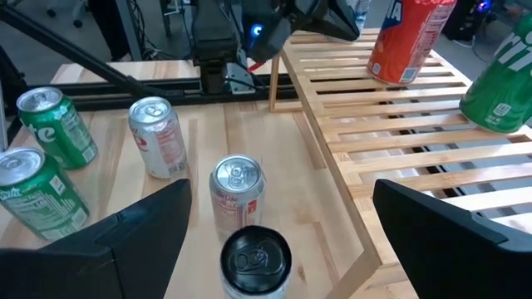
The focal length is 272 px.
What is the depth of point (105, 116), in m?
0.533
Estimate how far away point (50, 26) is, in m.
2.580
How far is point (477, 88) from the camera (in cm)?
29.5
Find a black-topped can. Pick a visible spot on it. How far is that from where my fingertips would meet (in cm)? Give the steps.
Where the fingertips would meet: pixel (292, 194), depth ≈ 10.9 cm
Black-topped can: pixel (255, 262), depth ≈ 20.2 cm
Ahead = object depth - fingertip depth = 20.2 - 10.9 = 9.3 cm
Right of the fingertips ≈ -1.8 cm
Down from the fingertips ≈ 6.7 cm
Total distance = sqrt(ahead^2 + right^2 + down^2) = sqrt(9.3^2 + (-1.8)^2 + 6.7^2) = 11.6 cm
